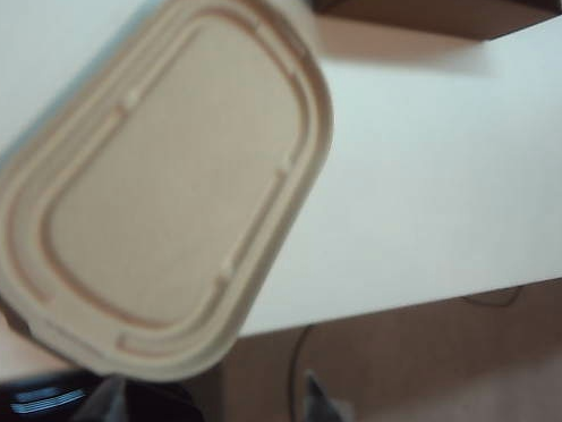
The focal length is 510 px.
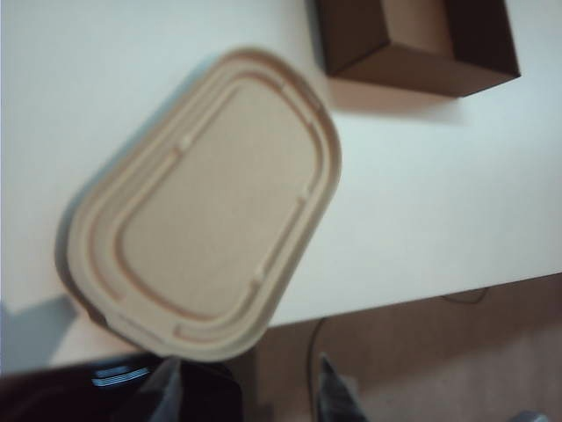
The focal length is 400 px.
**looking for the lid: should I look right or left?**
Left.

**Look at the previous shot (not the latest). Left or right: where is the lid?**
Left.

